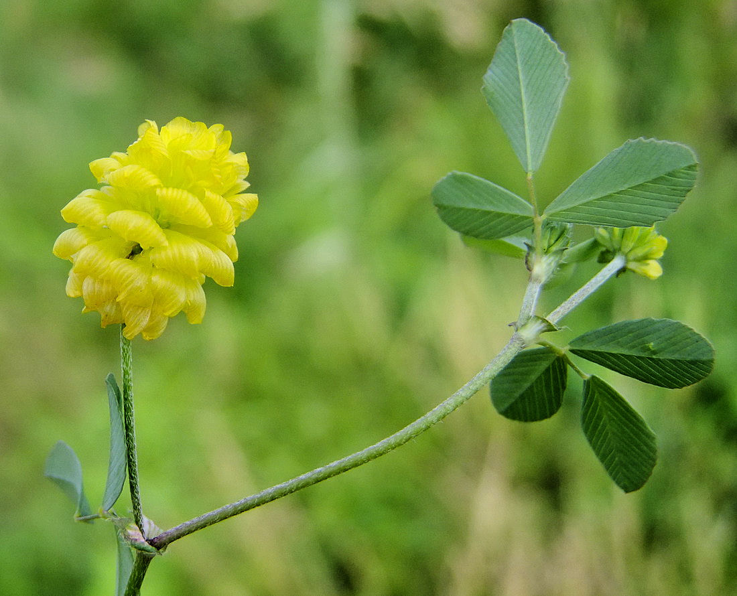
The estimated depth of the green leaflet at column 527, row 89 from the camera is 2.8 inches.
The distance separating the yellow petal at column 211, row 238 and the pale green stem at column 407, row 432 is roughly 0.7 inches.
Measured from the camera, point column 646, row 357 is 2.7 inches away.
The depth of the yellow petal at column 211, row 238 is 2.5 inches.
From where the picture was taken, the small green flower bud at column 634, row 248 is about 2.8 inches away.
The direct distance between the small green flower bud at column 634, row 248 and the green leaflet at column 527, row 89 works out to 0.5 inches.
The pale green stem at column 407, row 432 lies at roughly 2.3 inches from the camera.
